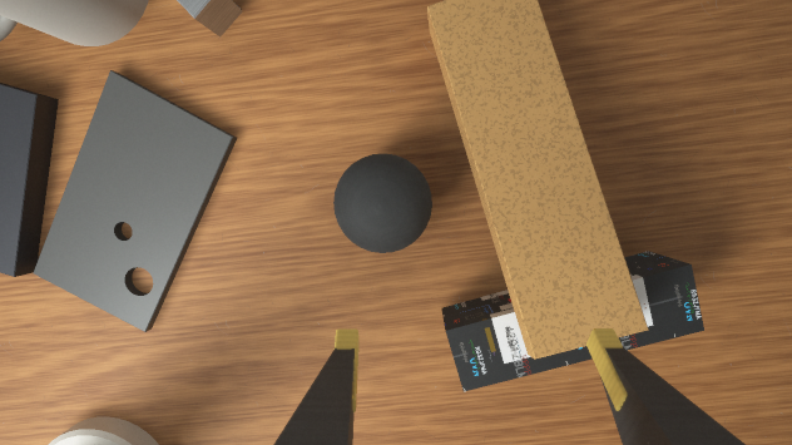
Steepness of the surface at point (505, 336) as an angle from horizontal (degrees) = 0°
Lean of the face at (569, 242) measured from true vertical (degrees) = 74°
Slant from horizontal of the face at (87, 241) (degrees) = 0°
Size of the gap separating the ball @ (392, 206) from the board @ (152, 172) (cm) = 8 centimeters
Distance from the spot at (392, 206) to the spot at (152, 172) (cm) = 16 centimeters
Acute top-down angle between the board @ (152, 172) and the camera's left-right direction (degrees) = 62°
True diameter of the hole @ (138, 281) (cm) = 2 centimeters
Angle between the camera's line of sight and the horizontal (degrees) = 84°
